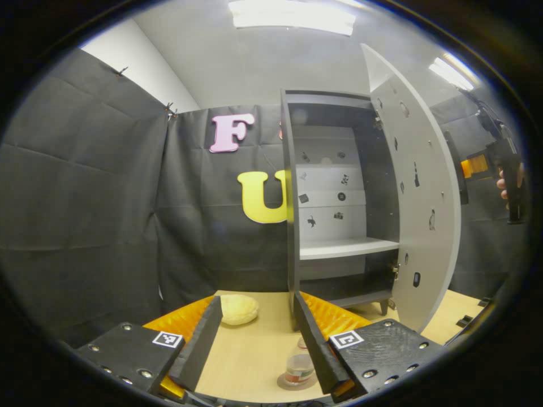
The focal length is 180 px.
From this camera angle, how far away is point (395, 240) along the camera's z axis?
52.9 centimetres

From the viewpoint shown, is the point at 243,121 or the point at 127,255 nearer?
the point at 127,255

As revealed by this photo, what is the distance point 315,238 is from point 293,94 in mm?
695

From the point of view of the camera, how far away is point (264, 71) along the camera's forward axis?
1.762 meters

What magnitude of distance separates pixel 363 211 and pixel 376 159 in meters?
0.288

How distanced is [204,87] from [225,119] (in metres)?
1.708

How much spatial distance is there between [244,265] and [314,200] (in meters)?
0.542

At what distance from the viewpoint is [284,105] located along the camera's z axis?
550 millimetres

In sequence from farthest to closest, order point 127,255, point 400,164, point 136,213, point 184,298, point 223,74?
point 223,74 > point 184,298 > point 136,213 > point 127,255 > point 400,164

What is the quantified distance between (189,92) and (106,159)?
2.289 metres

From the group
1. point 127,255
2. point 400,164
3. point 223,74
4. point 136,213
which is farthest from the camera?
point 223,74

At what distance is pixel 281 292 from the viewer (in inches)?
35.06

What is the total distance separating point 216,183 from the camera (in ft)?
3.232

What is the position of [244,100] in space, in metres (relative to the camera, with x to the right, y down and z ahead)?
(-0.392, -1.859, 2.426)

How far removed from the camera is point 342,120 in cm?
74.8

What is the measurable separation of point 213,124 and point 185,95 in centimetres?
163.0

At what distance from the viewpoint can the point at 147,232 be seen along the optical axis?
2.757 feet

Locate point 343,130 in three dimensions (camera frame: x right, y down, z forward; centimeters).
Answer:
(39.5, -44.8, 85.5)

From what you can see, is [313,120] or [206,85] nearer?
[313,120]

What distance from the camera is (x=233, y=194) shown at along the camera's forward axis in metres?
0.975

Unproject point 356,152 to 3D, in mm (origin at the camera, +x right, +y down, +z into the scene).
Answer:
(447, -301, 835)

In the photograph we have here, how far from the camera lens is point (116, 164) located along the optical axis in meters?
0.635
